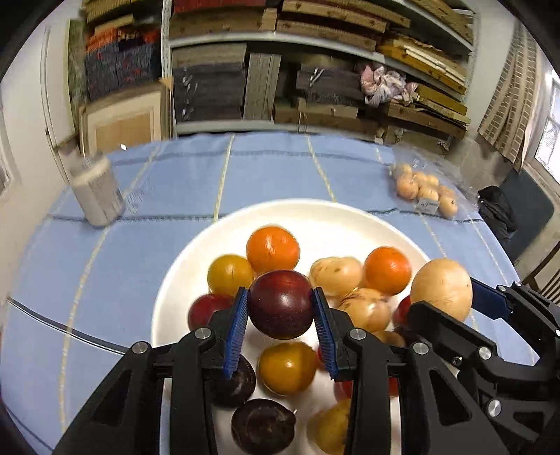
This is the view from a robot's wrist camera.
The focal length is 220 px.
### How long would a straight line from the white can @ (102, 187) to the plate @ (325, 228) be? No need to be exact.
11 inches.

